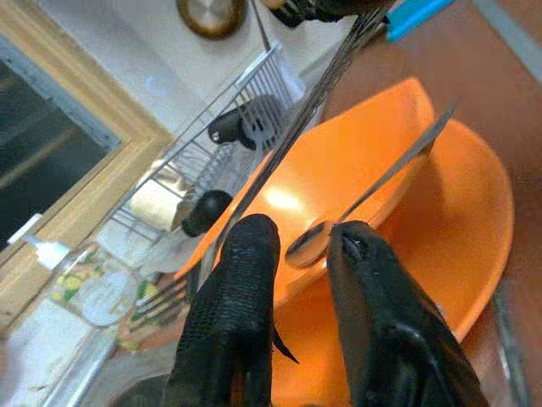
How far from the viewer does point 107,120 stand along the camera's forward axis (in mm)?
706

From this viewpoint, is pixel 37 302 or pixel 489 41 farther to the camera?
pixel 37 302

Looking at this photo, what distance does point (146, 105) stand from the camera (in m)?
0.730

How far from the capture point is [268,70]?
56.9 cm

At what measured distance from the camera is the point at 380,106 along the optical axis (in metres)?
0.238

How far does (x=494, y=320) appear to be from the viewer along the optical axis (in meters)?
0.147

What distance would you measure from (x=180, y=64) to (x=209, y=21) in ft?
0.483

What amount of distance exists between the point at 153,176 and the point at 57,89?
33.9cm

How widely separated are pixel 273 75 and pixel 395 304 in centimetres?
56.5

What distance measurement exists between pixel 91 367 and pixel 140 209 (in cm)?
21.6

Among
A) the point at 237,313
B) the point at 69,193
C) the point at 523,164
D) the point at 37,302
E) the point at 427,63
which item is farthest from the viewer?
the point at 69,193

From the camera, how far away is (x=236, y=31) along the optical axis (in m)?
0.732

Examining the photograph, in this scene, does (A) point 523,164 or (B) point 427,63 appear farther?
(B) point 427,63

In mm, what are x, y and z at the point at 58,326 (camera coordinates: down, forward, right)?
(164, 456, -289)

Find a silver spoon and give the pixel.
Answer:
(315, 241)

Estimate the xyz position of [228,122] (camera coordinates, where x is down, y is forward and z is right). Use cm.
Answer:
(-14.2, 60.5, -8.0)

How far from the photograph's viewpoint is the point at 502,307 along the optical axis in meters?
0.148

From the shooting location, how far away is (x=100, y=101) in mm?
686
